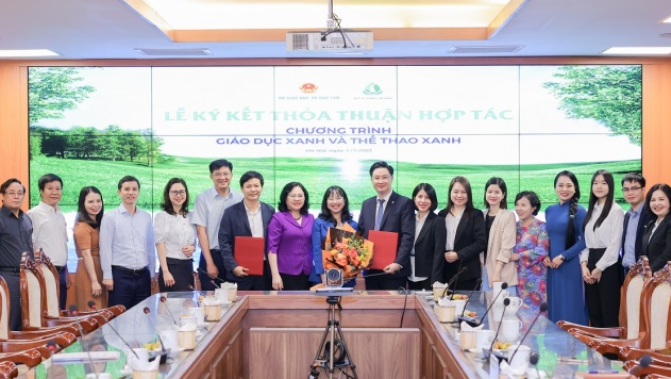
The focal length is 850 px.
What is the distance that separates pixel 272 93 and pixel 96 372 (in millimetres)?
6460

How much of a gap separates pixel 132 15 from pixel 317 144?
10.2 feet

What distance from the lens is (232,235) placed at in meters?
6.56

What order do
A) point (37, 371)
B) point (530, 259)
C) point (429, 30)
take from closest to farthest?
point (37, 371)
point (530, 259)
point (429, 30)

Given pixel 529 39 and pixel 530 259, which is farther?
pixel 529 39

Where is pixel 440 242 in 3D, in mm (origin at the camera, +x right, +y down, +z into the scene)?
(797, 399, 6455)

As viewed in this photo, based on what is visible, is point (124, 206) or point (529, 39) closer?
point (124, 206)

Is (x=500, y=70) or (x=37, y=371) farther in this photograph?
(x=500, y=70)

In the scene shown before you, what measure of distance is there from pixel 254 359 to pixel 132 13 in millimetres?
3090

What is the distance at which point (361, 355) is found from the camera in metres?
5.15

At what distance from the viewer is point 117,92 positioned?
9.36 metres

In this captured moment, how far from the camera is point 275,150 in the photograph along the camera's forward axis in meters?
9.44

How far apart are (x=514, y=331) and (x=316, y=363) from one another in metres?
1.53

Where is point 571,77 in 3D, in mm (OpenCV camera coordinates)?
(2590, -1231, 9344)

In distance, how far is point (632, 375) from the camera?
3221 mm

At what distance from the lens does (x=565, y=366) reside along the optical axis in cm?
343

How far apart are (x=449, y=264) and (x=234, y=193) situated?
6.02 feet

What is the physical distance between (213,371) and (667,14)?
4890mm

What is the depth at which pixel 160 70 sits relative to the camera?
30.7ft

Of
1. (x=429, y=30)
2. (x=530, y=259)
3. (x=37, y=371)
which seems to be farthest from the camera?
(x=429, y=30)

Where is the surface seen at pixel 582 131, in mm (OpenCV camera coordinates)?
(2729, -641, 9421)

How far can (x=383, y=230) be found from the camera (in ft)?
21.4

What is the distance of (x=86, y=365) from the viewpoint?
134 inches
